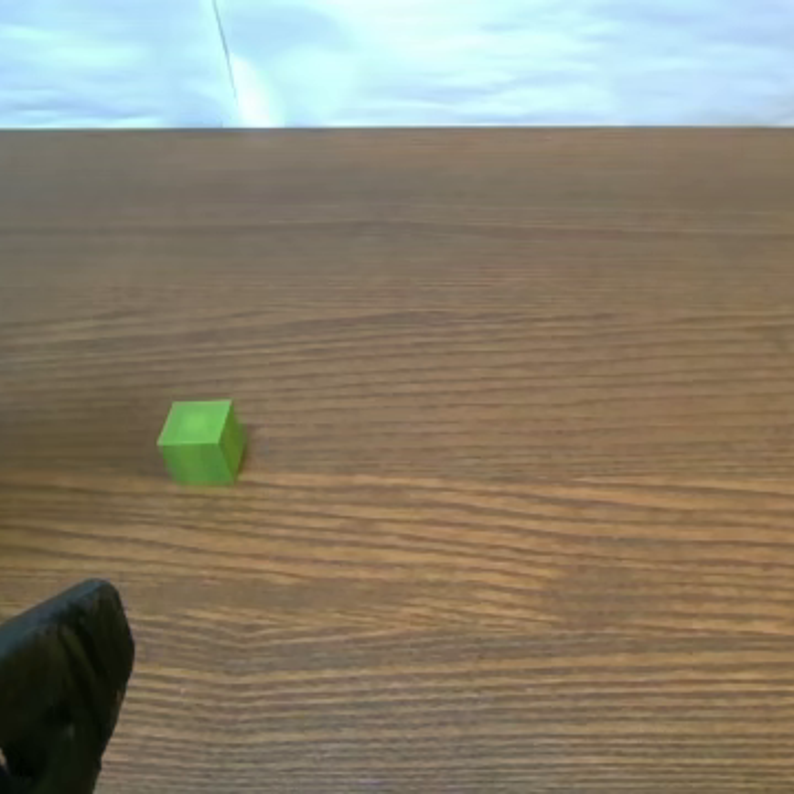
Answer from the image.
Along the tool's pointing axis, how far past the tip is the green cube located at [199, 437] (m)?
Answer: 0.190 m along the approach axis.
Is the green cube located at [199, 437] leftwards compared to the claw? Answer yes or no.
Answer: Yes.
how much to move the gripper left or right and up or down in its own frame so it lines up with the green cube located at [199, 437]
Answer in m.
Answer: It's 0.123 m left and 0.085 m down.
